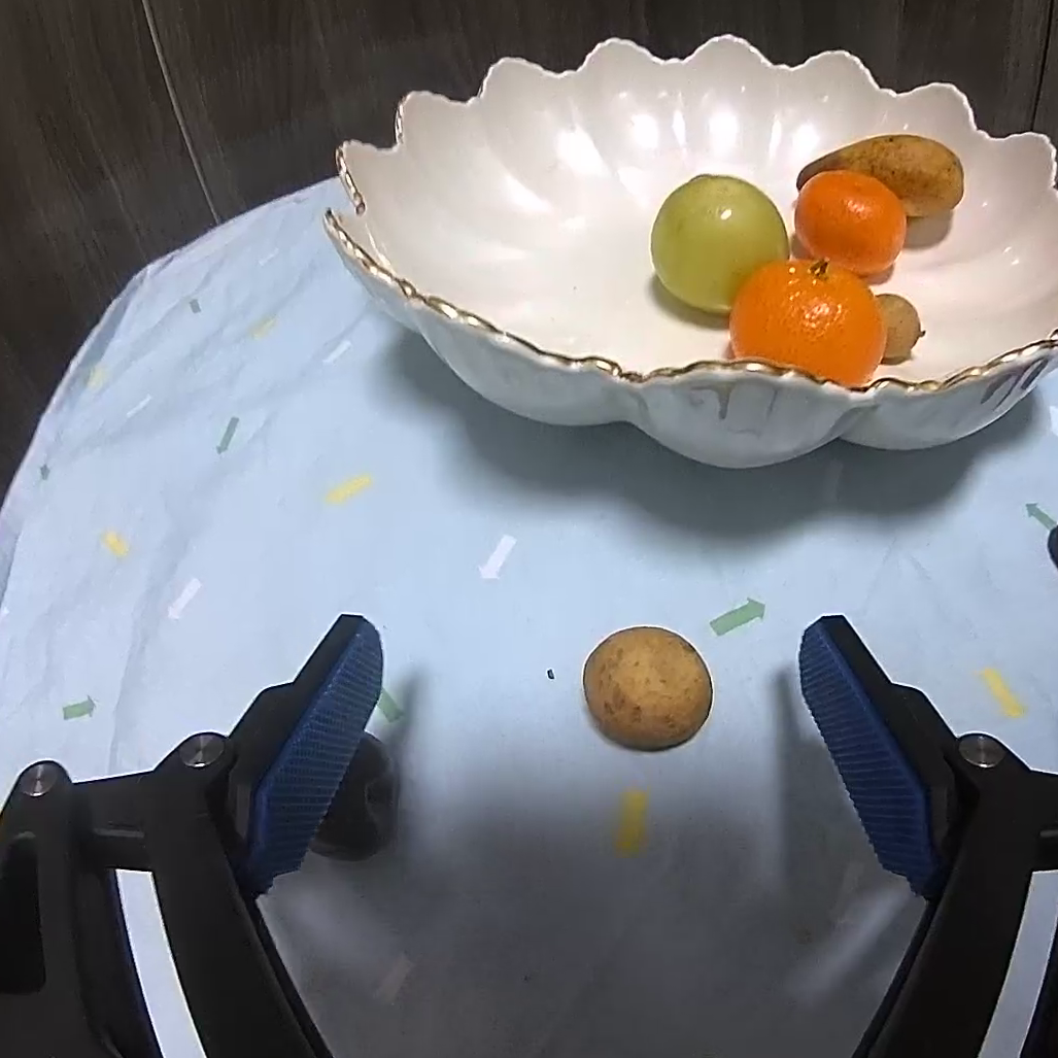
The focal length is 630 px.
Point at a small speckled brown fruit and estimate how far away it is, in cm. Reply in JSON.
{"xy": [647, 687], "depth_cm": 12.1}
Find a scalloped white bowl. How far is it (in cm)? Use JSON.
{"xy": [496, 188], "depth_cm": 26.9}
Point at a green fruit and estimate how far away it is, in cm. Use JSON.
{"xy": [719, 241], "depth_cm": 19.3}
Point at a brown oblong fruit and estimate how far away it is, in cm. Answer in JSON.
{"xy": [897, 169], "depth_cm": 21.9}
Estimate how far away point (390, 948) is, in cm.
9.9
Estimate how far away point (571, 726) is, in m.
0.135
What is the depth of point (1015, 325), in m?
0.177
